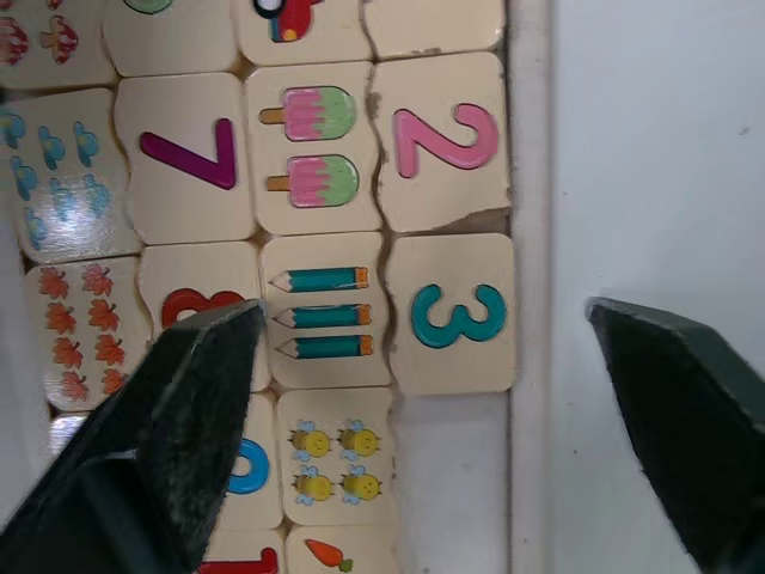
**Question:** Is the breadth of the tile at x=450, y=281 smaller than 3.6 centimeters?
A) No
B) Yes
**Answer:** B)

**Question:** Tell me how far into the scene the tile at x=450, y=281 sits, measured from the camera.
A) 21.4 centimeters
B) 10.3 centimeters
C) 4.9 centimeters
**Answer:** B)

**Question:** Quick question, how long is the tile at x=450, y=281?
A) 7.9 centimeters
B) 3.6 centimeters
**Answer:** B)

